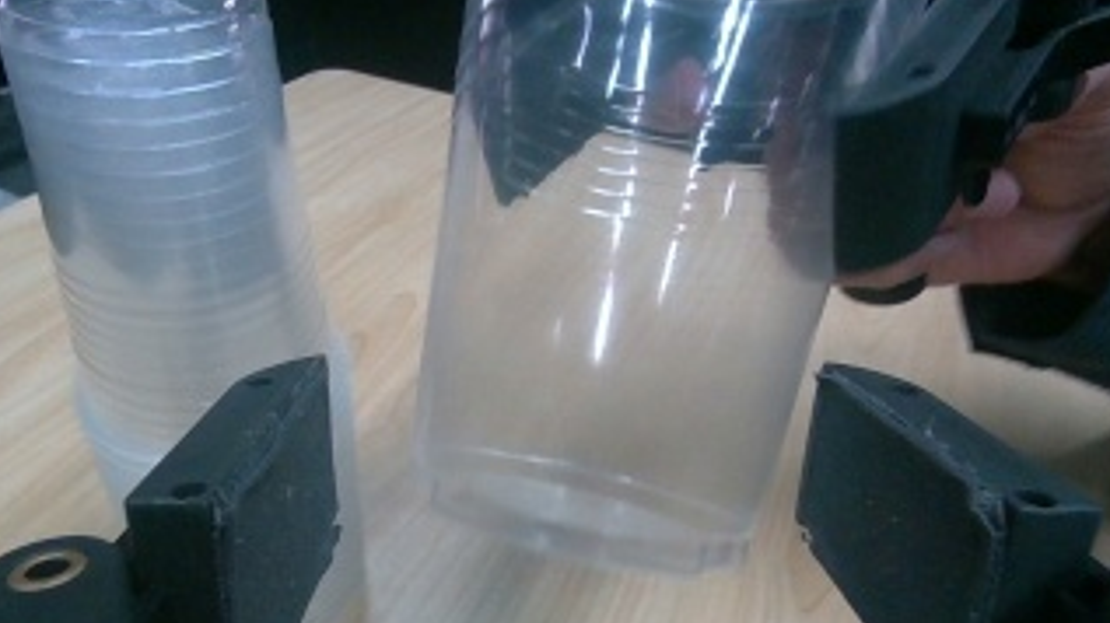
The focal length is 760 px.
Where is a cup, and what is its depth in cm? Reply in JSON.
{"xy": [138, 47], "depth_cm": 13.4}
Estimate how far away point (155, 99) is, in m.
0.138
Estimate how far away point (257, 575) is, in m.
0.077
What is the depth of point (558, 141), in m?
0.139
